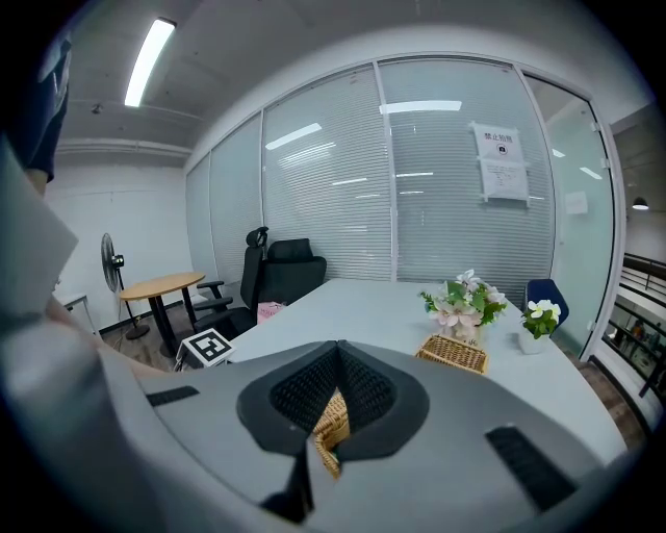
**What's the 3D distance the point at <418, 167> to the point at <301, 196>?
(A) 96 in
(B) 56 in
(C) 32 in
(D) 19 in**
(C)

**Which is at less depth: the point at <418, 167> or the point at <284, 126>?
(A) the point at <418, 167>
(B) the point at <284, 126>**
(A)

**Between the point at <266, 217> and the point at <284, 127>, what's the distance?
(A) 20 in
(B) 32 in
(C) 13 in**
(B)

